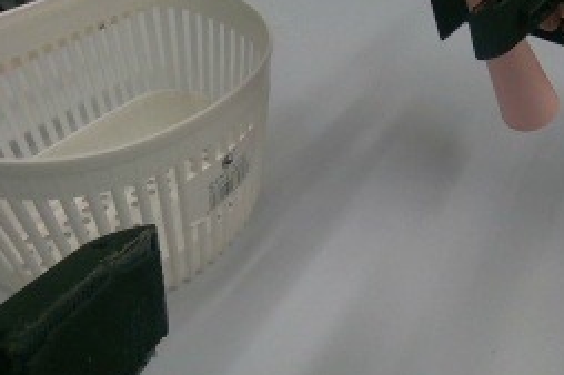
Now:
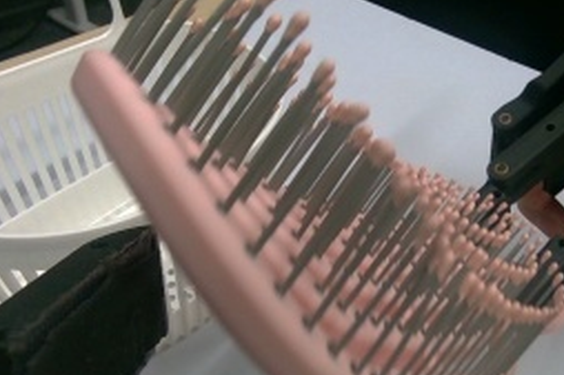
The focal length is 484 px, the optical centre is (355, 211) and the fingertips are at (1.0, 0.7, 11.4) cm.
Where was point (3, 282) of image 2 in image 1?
[14, 217]
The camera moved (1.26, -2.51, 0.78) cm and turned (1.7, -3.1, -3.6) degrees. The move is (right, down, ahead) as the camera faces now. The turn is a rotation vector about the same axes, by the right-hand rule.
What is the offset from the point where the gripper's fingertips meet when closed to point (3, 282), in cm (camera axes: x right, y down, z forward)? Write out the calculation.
Same point in image 1: (14, 217)
Lens distortion: small
Corrected for the turn = (14, 217) rotated by (-1.7, 3.1, 3.6) degrees = (52, 211)
Shift in y = 211 − 282 = -71 px
Pixels from centre = 211 − 211 = 0 px
Depth = (focal length × move down − pixels from centre × move ahead) ÷ shift = (484 × (-2.51) − 0 × 0.78) ÷ (-71) = (-1214.84 − 0) ÷ (-71) = -1214.84 ÷ (-71) = 17.1 cm
Right of the camera ≈ -12.6 cm
Down from the camera ≈ 2.6 cm
From the fingertips = (right, down, depth) − fingertips = (-12.6, 2.6, 17.1) − (1.0, 0.7, 11.4) = (-13.6, 1.9, 5.7) cm
Between the fingers? no
